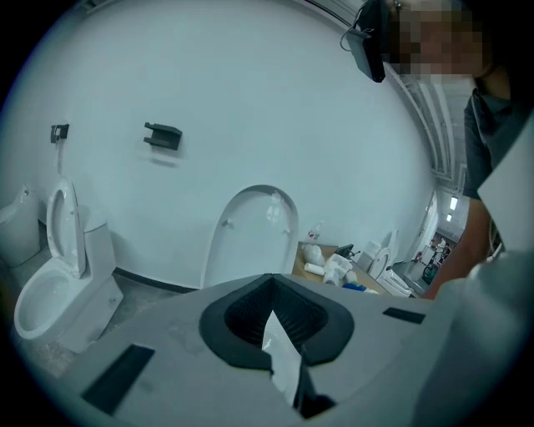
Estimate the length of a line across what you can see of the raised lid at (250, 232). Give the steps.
Actual span: about 35.5 cm
Opposite edges: (212, 239), (298, 224)
Apparent span = sqrt((298 - 212)^2 + (239 - 224)^2) = 87 px
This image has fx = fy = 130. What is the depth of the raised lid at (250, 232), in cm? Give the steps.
Distance from the camera = focal length * actual span / apparent span = 130 * 35.5 / 87 = 53.0 cm
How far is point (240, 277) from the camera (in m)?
0.515
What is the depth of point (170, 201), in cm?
57.9
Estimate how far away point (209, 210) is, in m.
0.649
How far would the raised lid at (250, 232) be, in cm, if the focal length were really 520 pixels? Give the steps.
Distance from the camera = focal length * actual span / apparent span = 520 * 35.5 / 87 = 212.2 cm
